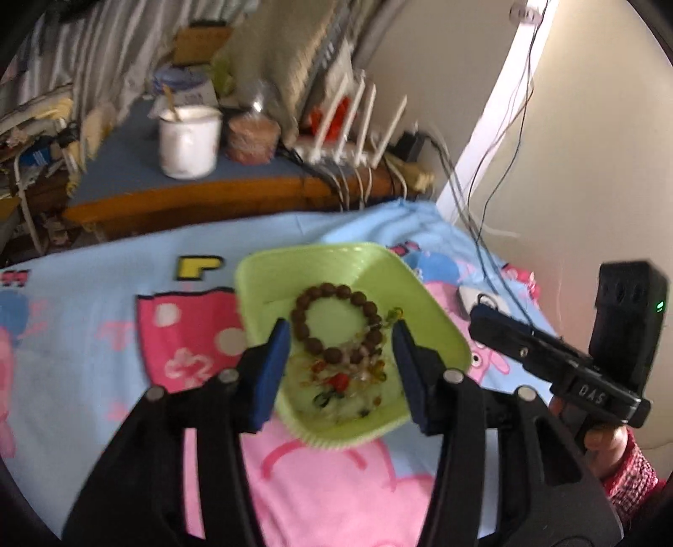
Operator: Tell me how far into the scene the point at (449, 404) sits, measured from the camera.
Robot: 63 millimetres.
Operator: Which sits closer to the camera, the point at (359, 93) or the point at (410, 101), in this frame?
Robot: The point at (359, 93).
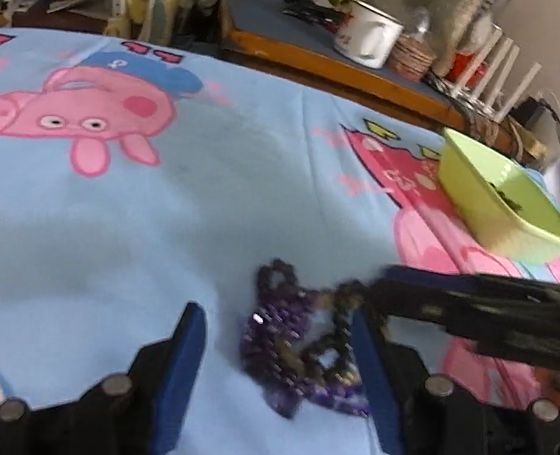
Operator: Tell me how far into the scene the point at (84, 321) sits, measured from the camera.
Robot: 142 millimetres.
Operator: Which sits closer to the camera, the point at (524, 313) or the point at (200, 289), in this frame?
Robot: The point at (524, 313).
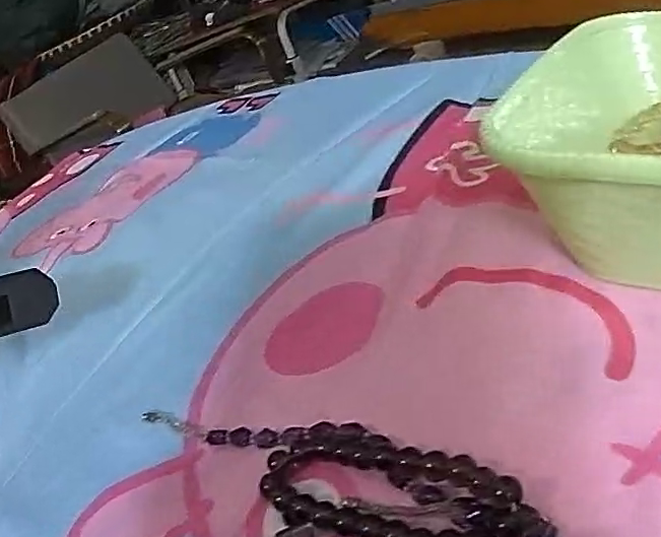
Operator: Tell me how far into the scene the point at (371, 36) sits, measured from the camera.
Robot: 526 millimetres.
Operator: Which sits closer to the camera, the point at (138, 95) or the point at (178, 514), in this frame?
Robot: The point at (178, 514).
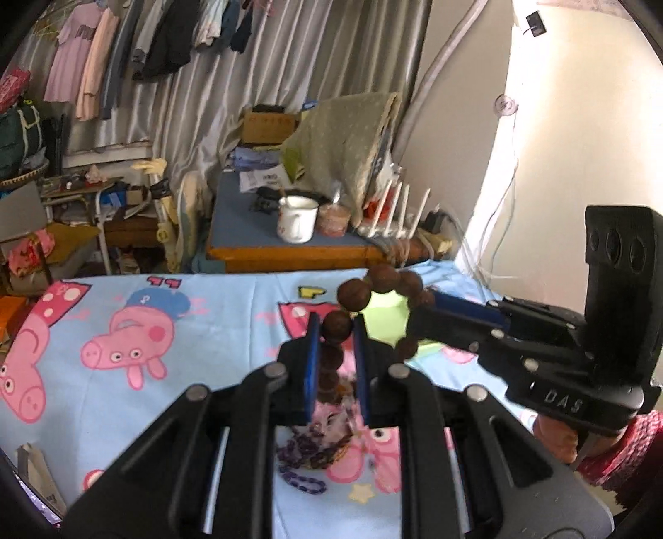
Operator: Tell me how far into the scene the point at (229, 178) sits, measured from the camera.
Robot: 1054 millimetres.
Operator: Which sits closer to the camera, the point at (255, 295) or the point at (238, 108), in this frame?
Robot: The point at (255, 295).
